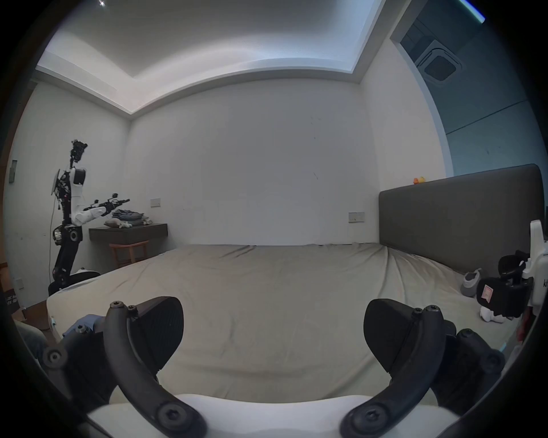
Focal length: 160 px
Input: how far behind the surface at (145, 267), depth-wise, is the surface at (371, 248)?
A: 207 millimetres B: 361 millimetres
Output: B: 361 millimetres
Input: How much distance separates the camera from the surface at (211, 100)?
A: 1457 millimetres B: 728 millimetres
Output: A: 1457 millimetres
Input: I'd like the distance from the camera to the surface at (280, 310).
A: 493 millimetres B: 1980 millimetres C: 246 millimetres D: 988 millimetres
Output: A: 493 millimetres
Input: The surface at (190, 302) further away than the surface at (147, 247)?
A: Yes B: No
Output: B: No
